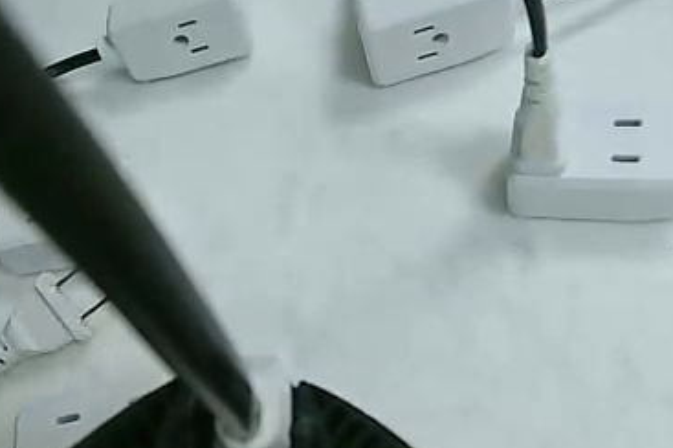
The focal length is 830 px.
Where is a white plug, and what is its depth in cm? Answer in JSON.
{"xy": [444, 17], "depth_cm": 26.3}
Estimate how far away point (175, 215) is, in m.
0.286
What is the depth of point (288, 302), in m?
0.257
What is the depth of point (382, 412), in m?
0.233
